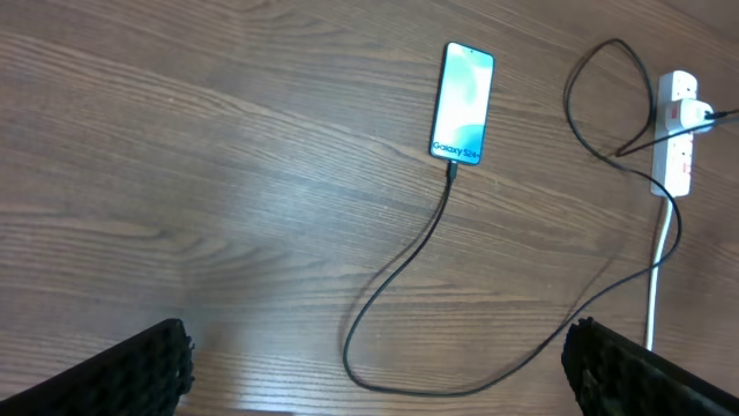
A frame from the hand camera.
Q1. sideways move needed to align with the phone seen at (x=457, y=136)? Use m. Round it.
A1. 0.12 metres right

Q2. fingertips to the phone, forward component along the gripper's axis only? Use m. Round it.
A2. approximately 0.42 metres

